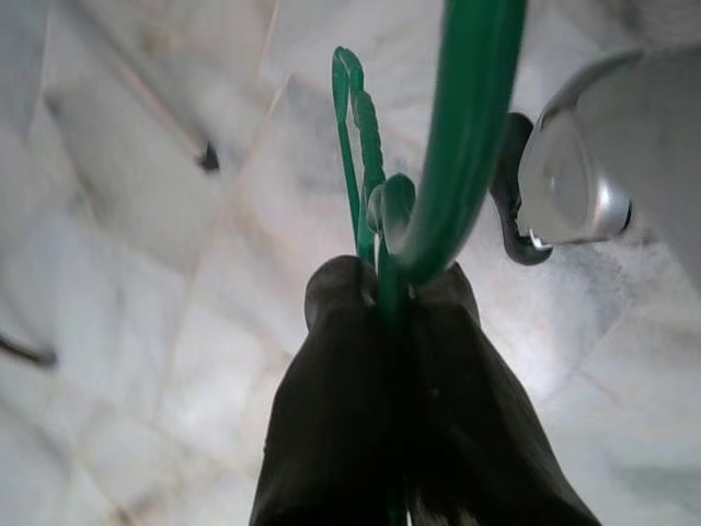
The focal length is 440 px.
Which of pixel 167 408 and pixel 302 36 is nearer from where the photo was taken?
pixel 302 36

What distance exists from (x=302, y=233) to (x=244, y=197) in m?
0.094

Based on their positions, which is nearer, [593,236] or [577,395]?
[593,236]

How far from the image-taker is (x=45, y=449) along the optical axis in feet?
2.833

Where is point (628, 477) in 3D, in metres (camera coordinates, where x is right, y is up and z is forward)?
(0.408, -0.311, 0.641)

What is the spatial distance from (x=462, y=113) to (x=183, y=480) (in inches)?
35.51

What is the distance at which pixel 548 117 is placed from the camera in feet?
0.912

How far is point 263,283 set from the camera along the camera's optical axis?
25.45 inches

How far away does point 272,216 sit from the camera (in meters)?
0.610

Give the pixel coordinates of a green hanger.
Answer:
[467, 141]

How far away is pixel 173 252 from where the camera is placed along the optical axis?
2.151ft

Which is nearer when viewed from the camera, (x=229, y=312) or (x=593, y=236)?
(x=593, y=236)

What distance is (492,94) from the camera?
7.6cm

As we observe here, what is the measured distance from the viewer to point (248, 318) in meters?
0.669

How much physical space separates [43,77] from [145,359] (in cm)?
44.7

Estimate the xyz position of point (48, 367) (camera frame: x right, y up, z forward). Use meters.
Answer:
(-0.547, -0.185, 0.792)

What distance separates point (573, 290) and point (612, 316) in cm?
6.3

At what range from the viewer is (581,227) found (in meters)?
0.247
